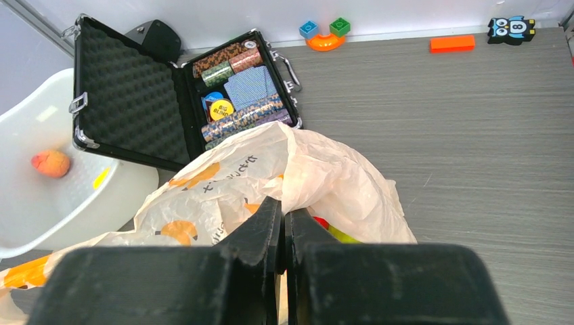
**What distance separates pixel (x=554, y=168) from the camera?**
444 millimetres.

**what depth is pixel (x=495, y=40) at**
548 millimetres.

**Judging from the image, how far is pixel (x=554, y=168) from pixel (x=158, y=38)?**
816 millimetres.

**Please tell me the depth of pixel (x=474, y=40) as seen from the camera.**
567 millimetres.

**checking depth order, pixel (x=158, y=38) or pixel (x=495, y=112) nearer the camera?**
Pixel (x=495, y=112).

